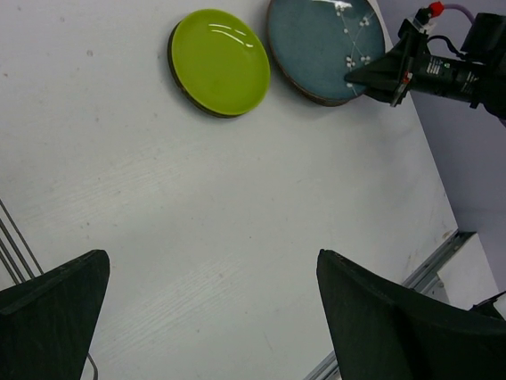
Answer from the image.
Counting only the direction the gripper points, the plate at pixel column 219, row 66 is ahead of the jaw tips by 39.7 centimeters.
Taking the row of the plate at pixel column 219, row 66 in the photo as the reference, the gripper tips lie below it.
